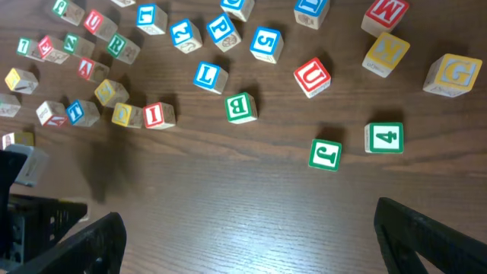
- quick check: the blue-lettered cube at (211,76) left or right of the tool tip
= left
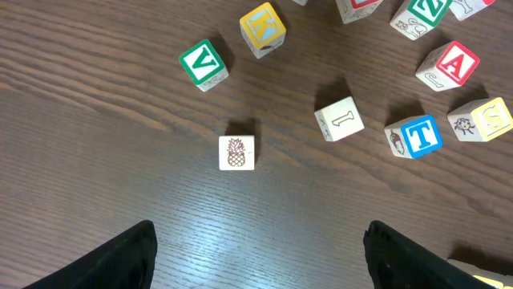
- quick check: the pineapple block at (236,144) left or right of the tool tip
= left
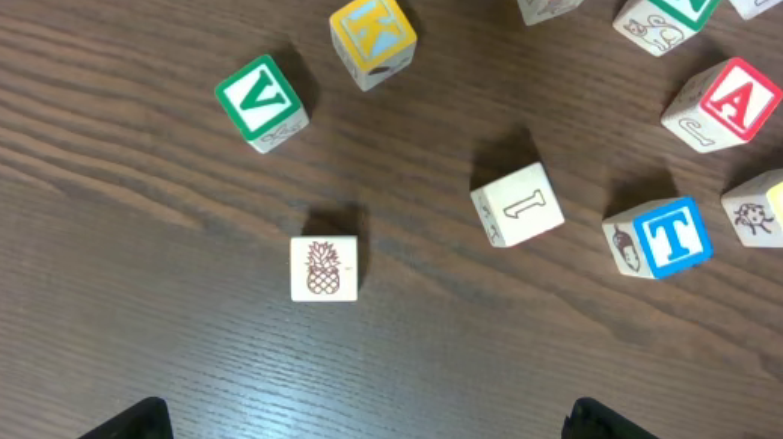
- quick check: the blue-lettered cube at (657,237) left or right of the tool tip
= right
